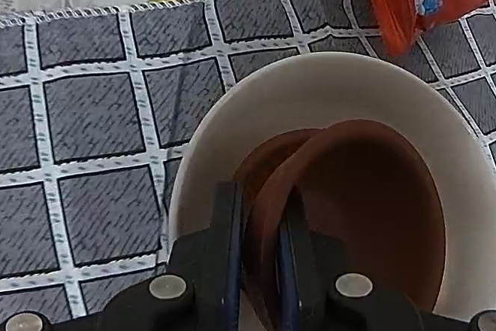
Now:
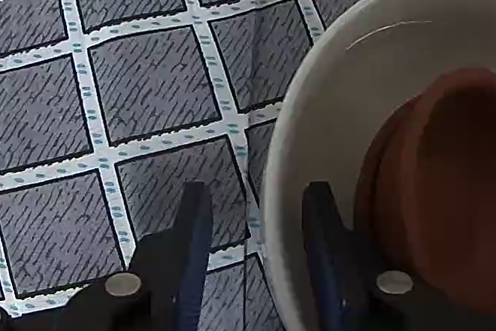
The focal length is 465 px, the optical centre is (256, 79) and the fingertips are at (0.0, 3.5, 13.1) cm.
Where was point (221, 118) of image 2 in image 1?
[145, 150]
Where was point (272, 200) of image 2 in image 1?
[172, 221]
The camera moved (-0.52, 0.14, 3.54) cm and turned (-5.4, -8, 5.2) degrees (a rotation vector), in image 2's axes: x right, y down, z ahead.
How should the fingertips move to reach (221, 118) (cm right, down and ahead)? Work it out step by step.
In image 1: (145, 150)
Lens distortion: small
Corrected for the turn = (145, 150) rotated by (5.4, 8, -5.2) degrees = (217, 111)
Parallax in y = 111 - 118 = -7 px, too small to triangulate
Depth by eye ~ 14.7 cm
Right of the camera = (x - centre x) * depth / focal length = (221 - 256) * 14.7 / 465 = -1.1 cm
Down from the camera = (y - centre y) * depth / focal length = (118 - 79) * 14.7 / 465 = 1.2 cm
From the fingertips = (right, down, depth) - fingertips = (-1.1, 1.2, 14.7) - (0.0, 3.5, 13.1) = (-1.1, -2.3, 1.6) cm
Between the fingers? no
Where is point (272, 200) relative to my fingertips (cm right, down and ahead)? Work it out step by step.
In image 1: (172, 221)
Lens distortion: too large to triangulate
Depth by eye ~ 8.7 cm
Right of the camera = (x - centre x) * depth / focal length = (272 - 256) * 8.7 / 465 = 0.3 cm
Down from the camera = (y - centre y) * depth / focal length = (200 - 79) * 8.7 / 465 = 2.3 cm
From the fingertips = (right, down, depth) - fingertips = (0.3, 2.3, 8.7) - (0.0, 3.5, 13.1) = (0.3, -1.2, -4.4) cm
Between the fingers? no
